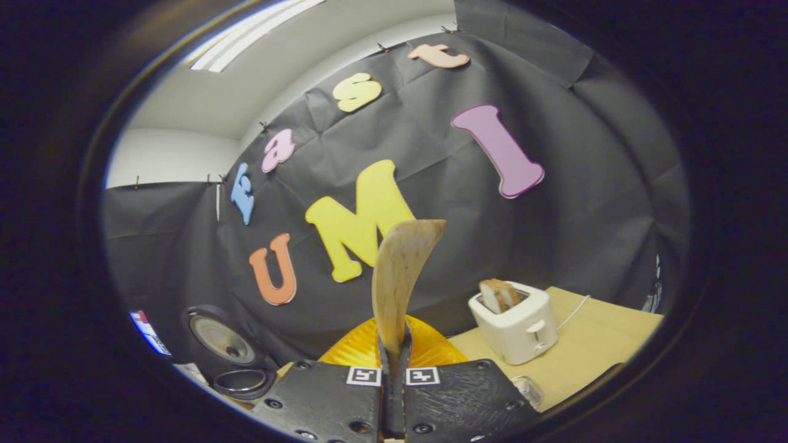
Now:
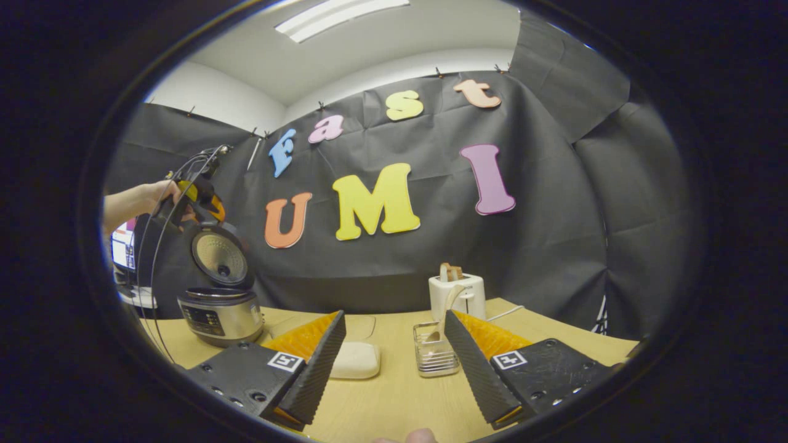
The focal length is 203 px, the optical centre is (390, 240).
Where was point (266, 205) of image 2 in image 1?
[248, 259]
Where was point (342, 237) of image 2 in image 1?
[341, 278]
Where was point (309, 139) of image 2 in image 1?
[262, 168]
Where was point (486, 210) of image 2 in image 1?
[513, 190]
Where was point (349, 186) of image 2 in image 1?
[326, 213]
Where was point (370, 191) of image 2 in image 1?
[353, 210]
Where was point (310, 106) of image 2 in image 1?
[256, 130]
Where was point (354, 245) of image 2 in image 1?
[359, 284]
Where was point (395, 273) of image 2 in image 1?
[428, 305]
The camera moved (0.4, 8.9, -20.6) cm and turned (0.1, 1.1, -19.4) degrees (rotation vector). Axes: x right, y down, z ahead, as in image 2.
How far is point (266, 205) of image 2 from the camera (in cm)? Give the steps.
Match in image 1: (248, 259)
Lens distortion: too large to triangulate
Depth by eye ≈ 103.3 cm
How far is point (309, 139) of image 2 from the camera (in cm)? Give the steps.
Match in image 1: (262, 168)
Lens distortion: too large to triangulate
Depth by eye ≈ 102.5 cm
